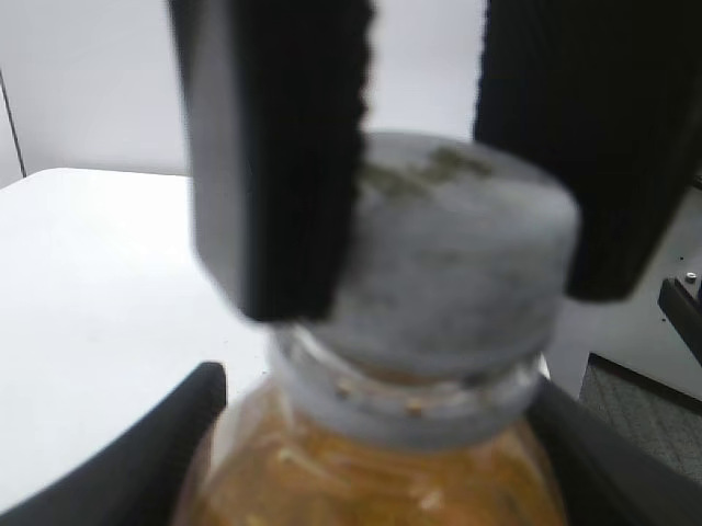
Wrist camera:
From where the picture was taken, the spot at pixel <616, 327> is about 98 centimeters away.
Relative to the camera, the spot at pixel <101, 206> sits at a depth of 55 centimeters.
From the lens, the spot at pixel <687, 224> is about 87 centimeters away.
Ranking the spot at pixel <203, 336> and the spot at pixel <116, 285> by depth, the farther comes out as the spot at pixel <116, 285>.
Relative to the camera, the spot at pixel <631, 409> sits at a depth of 94 centimeters.
Measured from the camera, the spot at pixel <592, 378> is 100 centimeters away.
The real-world distance between the spot at pixel <116, 285> and the spot at pixel <592, 378> is approximately 88 centimeters.
